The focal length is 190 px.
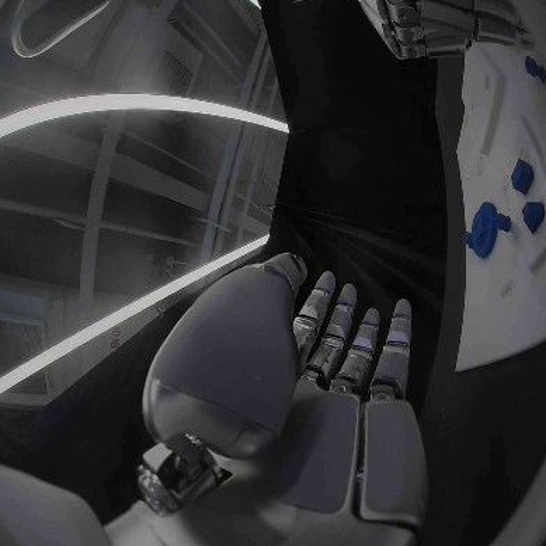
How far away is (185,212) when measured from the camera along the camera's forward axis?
2.19 meters

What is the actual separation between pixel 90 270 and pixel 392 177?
2540 mm

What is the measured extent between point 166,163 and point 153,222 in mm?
566

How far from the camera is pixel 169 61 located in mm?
1428

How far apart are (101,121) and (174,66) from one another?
3.275 feet

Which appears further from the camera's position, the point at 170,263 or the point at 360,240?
the point at 170,263

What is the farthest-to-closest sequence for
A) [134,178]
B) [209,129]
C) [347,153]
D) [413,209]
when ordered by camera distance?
[209,129] > [134,178] > [347,153] > [413,209]

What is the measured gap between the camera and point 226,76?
2.00 m

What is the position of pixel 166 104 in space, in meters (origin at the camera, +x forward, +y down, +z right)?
(1.011, -0.941, -0.734)

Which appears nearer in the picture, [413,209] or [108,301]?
[413,209]

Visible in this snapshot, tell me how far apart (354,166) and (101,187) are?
6.970 feet

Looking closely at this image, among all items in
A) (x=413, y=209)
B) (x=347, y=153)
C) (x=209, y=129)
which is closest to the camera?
(x=413, y=209)

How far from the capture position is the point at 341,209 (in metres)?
1.20

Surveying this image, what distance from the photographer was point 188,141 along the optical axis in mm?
1988

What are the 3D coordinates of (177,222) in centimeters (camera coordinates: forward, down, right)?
(213.0, -48.7, -115.5)

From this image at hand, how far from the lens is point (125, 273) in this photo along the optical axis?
6.180 ft

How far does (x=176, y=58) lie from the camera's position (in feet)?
4.83

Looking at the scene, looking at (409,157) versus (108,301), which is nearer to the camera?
(409,157)

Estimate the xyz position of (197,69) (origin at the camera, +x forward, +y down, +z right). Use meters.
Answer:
(1.714, -1.988, -0.896)

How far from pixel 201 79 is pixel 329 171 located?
189.7 centimetres

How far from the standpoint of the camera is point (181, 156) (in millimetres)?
1972

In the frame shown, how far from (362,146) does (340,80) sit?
0.38m

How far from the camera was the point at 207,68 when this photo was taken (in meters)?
1.78
